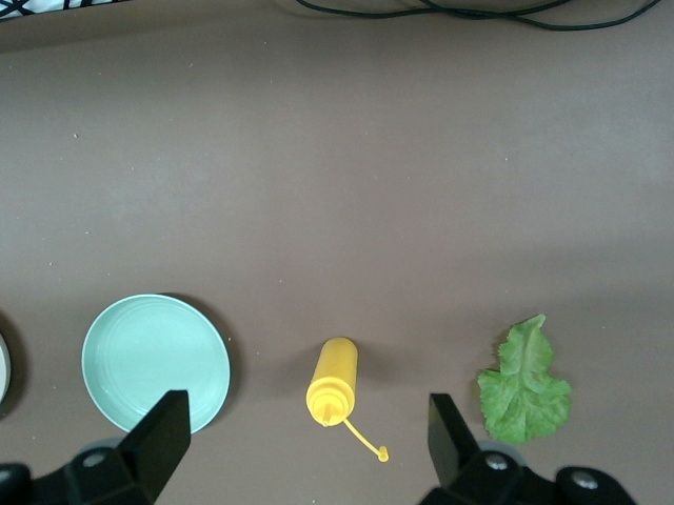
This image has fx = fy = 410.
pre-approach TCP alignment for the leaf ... right: 25.0 centimetres and down: 16.9 centimetres
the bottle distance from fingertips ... 23.4 centimetres
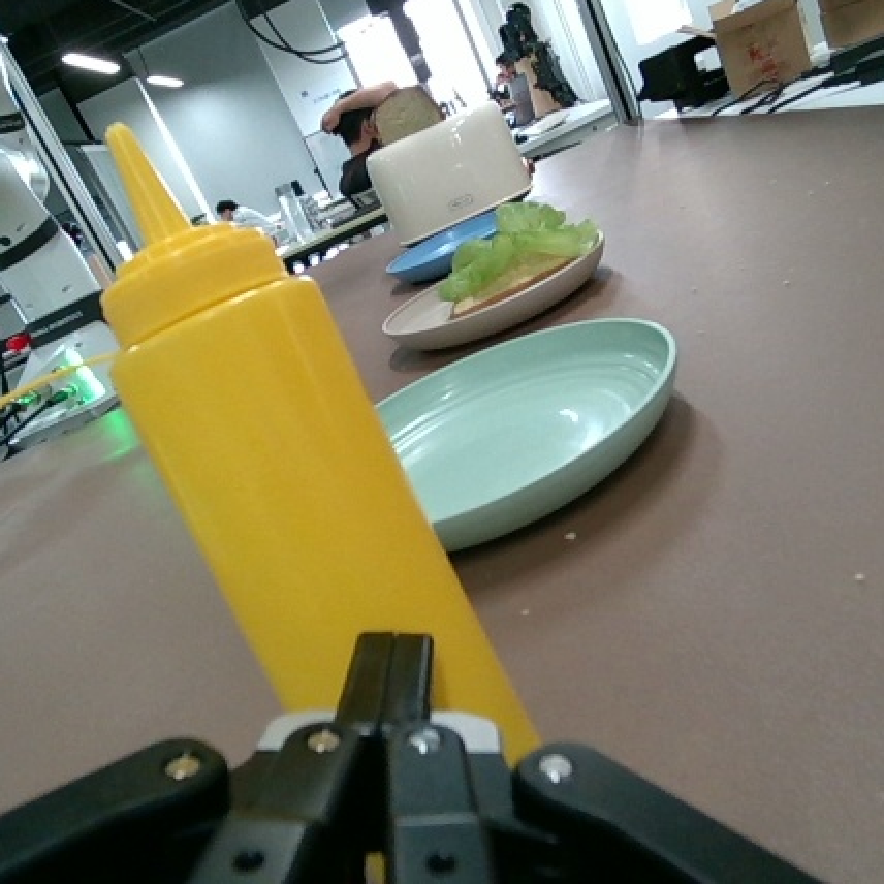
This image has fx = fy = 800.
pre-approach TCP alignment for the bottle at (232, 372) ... left: 2.4 centimetres and up: 6.7 centimetres
